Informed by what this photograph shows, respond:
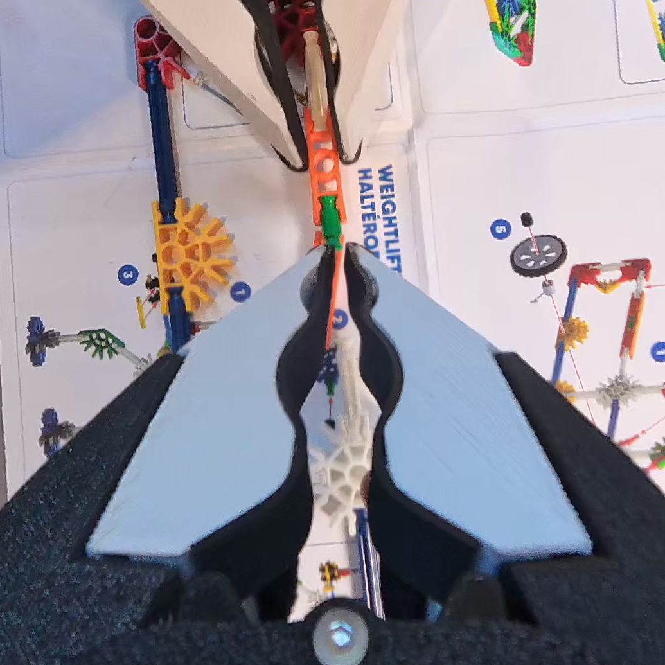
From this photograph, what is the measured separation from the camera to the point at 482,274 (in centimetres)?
16.9

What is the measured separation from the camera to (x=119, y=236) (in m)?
0.175

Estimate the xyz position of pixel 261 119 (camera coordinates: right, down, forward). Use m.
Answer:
(-0.020, -0.061, 0.144)

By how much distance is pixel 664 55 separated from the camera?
0.533 ft

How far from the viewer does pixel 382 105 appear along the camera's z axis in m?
0.169

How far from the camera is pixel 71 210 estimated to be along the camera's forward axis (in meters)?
0.176

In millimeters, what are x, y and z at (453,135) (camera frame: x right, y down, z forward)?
(40, -67, 168)

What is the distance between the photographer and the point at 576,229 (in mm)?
166

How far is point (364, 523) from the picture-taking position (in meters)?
0.173

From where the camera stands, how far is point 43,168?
6.92 inches

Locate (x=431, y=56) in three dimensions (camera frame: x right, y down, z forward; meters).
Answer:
(0.033, -0.094, 0.167)

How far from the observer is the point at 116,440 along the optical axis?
0.262 feet
